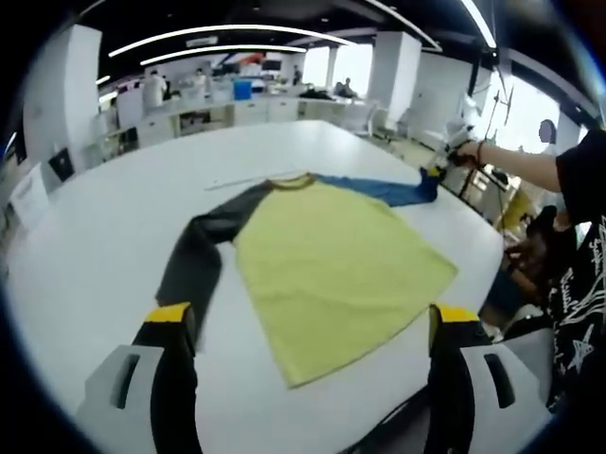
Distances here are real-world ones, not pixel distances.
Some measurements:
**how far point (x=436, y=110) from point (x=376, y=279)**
Estimated: 516.1 cm.

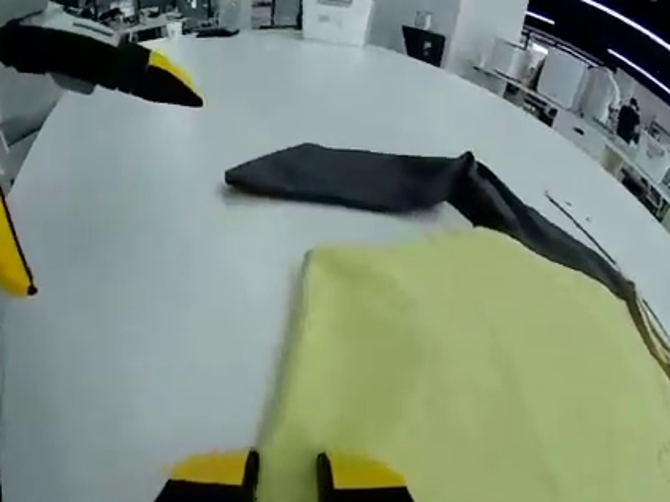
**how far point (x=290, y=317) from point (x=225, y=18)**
Estimated: 620.6 cm.

